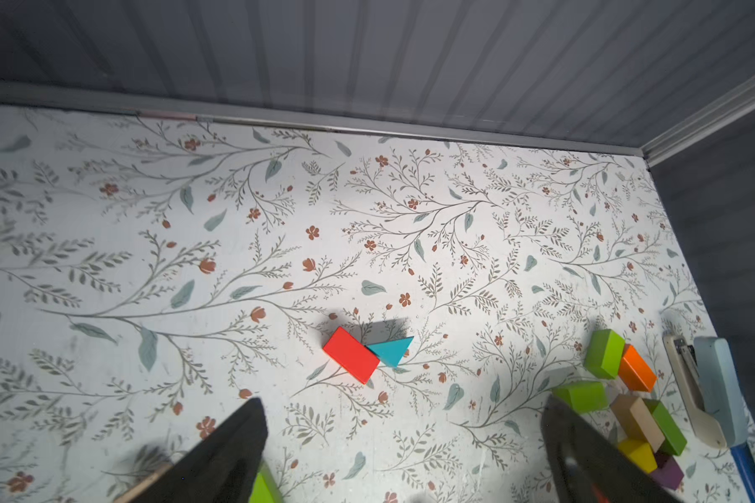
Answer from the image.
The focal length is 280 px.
The distance separating the red brick near (350, 355) from the fingertips is 220 millimeters.
The teal wedge near (391, 350) is positioned to the gripper's left.
In the pointing direction, the distance still to close between the jaws and the teal wedge near (391, 350) is 171 millimeters.
